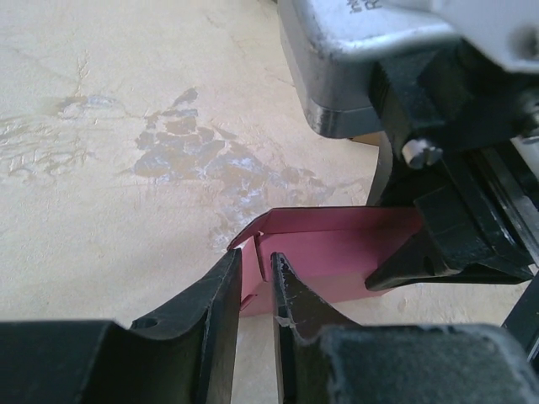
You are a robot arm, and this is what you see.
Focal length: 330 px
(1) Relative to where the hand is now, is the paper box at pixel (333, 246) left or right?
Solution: right
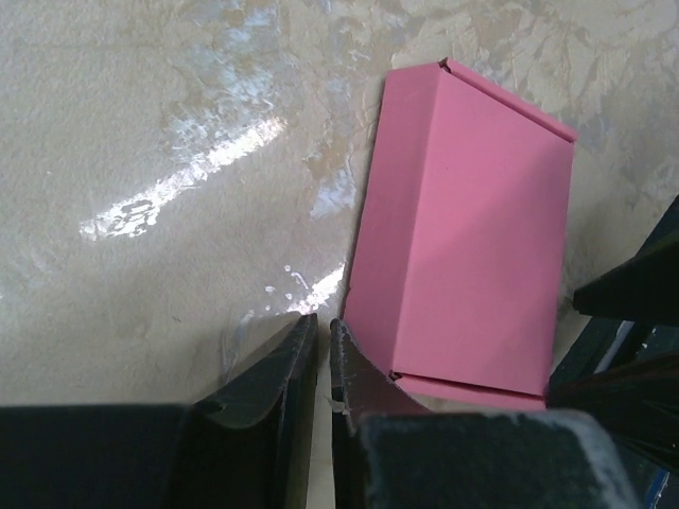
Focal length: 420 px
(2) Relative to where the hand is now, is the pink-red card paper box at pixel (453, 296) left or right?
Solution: right
